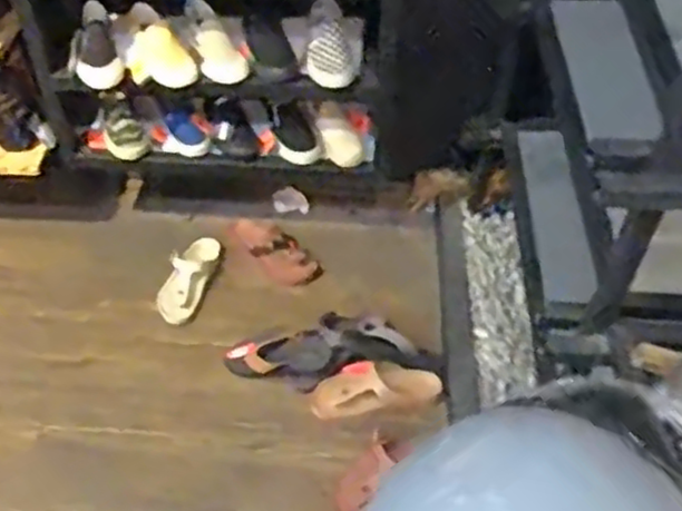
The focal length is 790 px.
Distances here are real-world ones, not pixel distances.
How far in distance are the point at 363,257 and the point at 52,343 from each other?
2.781ft

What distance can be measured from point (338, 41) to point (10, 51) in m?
0.721

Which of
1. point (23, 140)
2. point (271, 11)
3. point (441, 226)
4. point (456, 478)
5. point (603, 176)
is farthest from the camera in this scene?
point (441, 226)

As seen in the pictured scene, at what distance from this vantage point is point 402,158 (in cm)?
208.5

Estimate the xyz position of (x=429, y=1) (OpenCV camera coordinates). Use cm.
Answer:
(18.6, -54.6, 174.1)

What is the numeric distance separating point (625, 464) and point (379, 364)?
1.358 metres

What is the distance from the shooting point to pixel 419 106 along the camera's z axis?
6.480 feet

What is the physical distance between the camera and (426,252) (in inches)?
83.49

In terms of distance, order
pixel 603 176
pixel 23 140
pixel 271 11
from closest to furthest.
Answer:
pixel 603 176
pixel 271 11
pixel 23 140

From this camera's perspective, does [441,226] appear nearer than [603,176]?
No

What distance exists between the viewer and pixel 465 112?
6.513 feet

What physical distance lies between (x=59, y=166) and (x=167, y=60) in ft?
1.845

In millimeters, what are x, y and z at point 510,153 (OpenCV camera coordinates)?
(410, -252, 2010)

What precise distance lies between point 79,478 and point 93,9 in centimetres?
101.2

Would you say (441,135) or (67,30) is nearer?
(67,30)

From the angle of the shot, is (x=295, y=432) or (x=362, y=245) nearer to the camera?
(x=295, y=432)

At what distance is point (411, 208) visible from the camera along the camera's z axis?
2.137 meters

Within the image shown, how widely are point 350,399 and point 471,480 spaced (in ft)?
4.320

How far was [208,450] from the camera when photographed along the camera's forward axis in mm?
1729

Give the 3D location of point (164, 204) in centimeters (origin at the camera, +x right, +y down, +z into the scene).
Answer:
(-49.6, -14.4, 217.8)

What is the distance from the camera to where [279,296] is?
75.94 inches

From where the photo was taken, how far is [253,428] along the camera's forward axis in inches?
68.98

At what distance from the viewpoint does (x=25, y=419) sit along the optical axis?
1.779 m
